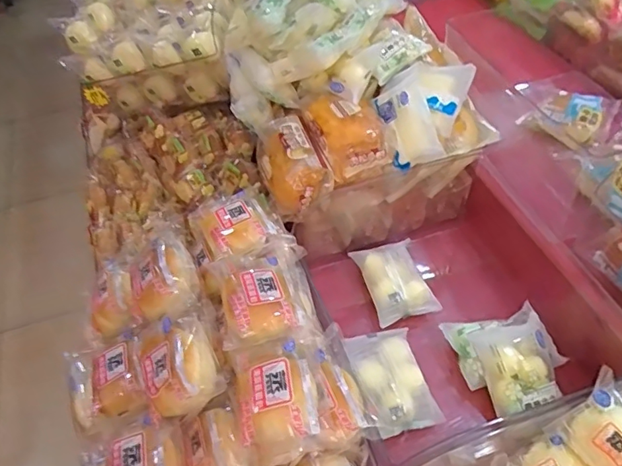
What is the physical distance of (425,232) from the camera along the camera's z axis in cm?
82.6

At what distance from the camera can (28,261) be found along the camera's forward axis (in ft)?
6.492

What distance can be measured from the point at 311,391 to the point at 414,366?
229 mm

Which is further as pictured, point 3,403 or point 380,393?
point 3,403

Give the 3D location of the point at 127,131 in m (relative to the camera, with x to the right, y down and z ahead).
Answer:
(-0.364, -0.202, 1.005)

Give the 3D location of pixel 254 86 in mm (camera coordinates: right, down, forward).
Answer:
(-84, -217, 761)

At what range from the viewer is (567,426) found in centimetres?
48.6

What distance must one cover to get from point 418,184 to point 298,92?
0.722 feet

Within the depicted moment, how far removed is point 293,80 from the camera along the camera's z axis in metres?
0.733

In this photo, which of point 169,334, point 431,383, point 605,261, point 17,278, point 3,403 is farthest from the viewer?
point 17,278

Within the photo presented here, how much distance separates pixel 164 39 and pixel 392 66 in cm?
36.3

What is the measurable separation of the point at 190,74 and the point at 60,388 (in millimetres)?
1281

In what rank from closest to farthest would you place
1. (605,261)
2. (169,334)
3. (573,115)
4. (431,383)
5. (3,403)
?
(169,334) < (605,261) < (431,383) < (573,115) < (3,403)

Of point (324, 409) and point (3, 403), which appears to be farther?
point (3, 403)

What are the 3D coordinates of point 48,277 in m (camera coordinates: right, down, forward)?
(-0.989, 0.168, 1.901)

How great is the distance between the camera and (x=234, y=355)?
0.500m

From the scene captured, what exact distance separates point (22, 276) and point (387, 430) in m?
1.757

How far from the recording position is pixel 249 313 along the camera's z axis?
1.676 ft

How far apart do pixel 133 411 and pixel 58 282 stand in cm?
153.4

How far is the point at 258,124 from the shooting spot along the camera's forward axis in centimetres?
75.5

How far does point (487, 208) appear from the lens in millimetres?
800

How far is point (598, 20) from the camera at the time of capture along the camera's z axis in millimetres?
880

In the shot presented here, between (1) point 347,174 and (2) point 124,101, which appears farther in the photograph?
(2) point 124,101
